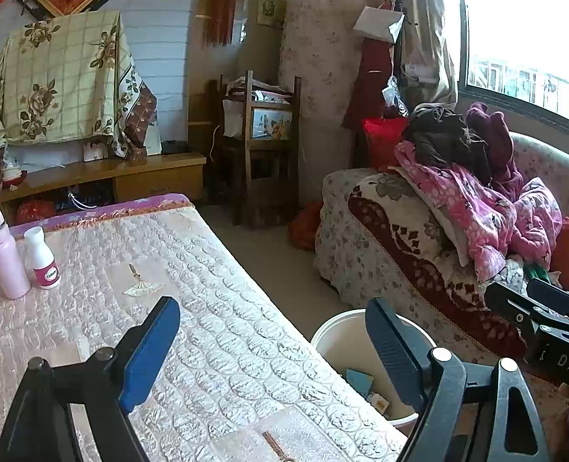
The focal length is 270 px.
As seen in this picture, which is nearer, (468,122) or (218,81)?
(468,122)

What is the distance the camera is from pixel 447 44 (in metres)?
1.103

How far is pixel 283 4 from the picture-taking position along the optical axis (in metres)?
1.524

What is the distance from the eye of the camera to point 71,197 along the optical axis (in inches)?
42.79

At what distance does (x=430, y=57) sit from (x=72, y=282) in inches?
72.49

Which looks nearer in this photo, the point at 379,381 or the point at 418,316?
the point at 379,381

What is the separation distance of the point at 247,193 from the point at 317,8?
1.326 meters

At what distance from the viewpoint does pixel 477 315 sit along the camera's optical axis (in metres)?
0.520

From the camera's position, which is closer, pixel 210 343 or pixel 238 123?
pixel 210 343

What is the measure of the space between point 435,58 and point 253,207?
1439 millimetres

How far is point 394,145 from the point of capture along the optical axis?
0.895 metres

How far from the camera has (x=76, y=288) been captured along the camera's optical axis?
0.347 metres

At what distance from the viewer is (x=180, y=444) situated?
0.184 metres

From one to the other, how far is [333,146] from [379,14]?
0.937 m

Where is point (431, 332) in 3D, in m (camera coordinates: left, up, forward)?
(-0.442, -0.302, 0.657)

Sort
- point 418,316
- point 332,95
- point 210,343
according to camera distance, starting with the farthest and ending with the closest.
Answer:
point 332,95
point 418,316
point 210,343

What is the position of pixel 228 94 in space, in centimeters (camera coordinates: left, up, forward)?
(33.9, 84.8, 145.9)

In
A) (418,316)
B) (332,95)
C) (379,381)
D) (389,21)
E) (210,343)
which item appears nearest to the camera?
(210,343)

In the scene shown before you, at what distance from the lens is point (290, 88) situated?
152.2 cm

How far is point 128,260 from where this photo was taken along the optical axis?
44.8 centimetres

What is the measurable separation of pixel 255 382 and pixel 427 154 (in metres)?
0.770

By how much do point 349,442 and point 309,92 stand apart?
1733 mm

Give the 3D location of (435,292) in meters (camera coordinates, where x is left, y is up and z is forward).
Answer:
(-0.412, -0.165, 0.621)
